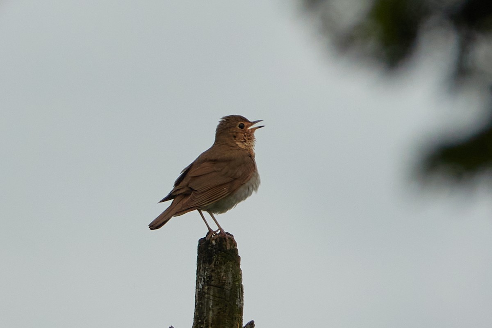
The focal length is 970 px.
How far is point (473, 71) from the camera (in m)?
0.452
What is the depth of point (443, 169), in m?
0.450
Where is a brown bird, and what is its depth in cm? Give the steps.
Position in the image: (216, 175)
Opposite edges: (153, 229), (260, 120)
Span in pixels = √((260 − 153)² + (229 − 120)²) = 153 px
Real span ≈ 16.5 cm
Depth = focal length × real span ÷ span in pixels = 970 × 16.5 ÷ 153 = 104.6 cm
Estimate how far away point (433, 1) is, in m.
0.453
